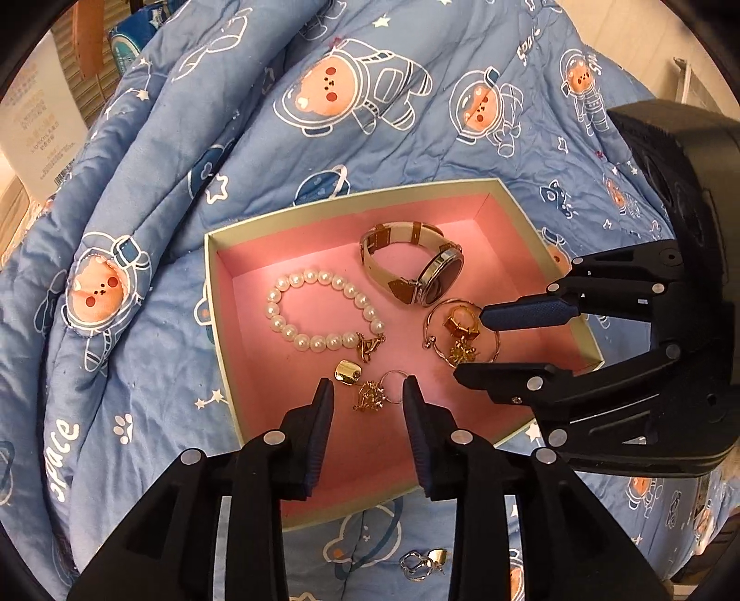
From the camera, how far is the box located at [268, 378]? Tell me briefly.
In this image, the depth of the box located at [268, 378] is roughly 15.2 centimetres.
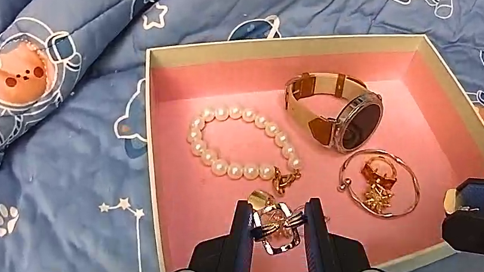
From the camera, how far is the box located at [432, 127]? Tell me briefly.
In this image, the depth of the box located at [432, 127] is roughly 26.0 centimetres.
